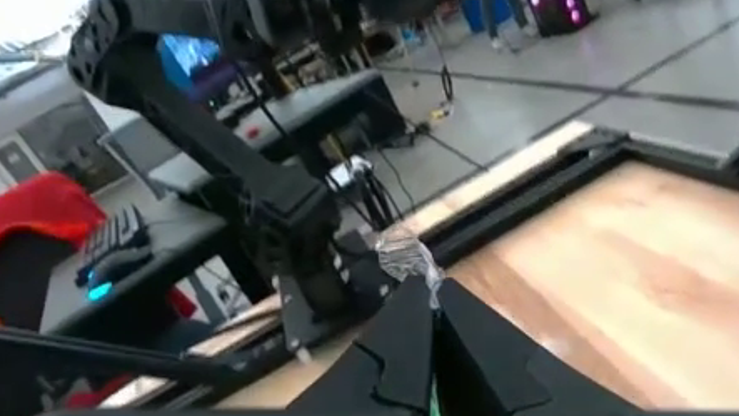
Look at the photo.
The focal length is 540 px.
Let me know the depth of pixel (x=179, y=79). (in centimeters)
131.2 centimeters
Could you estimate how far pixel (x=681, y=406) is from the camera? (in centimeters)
32.0 centimeters
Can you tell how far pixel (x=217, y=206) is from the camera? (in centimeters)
100.9 centimeters
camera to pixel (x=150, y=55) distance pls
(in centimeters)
55.1 centimeters
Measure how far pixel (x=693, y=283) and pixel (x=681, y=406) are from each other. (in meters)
0.116 meters
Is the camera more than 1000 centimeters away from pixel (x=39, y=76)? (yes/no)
No
